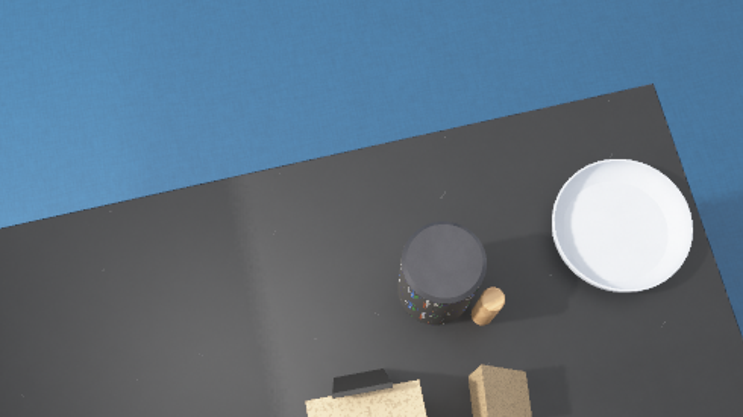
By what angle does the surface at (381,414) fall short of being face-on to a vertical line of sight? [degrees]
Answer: 0
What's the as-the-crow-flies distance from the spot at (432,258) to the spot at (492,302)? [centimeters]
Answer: 7.2
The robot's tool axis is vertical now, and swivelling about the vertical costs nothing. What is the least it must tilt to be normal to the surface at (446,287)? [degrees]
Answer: 0
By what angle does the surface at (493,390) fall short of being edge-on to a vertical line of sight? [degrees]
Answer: 32
